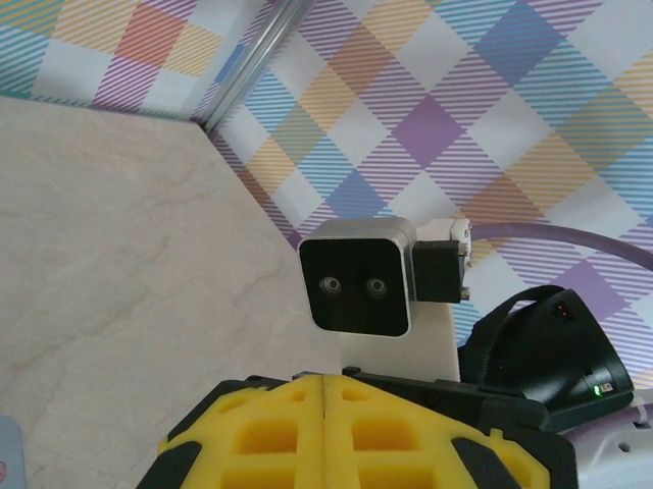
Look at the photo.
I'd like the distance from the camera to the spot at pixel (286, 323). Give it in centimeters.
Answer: approx. 58.1 cm
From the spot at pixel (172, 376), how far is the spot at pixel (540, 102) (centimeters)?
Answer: approx. 61.3 cm
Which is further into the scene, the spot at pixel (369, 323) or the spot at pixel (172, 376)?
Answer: the spot at pixel (172, 376)
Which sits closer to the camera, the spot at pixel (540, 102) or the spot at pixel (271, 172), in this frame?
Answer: the spot at pixel (540, 102)
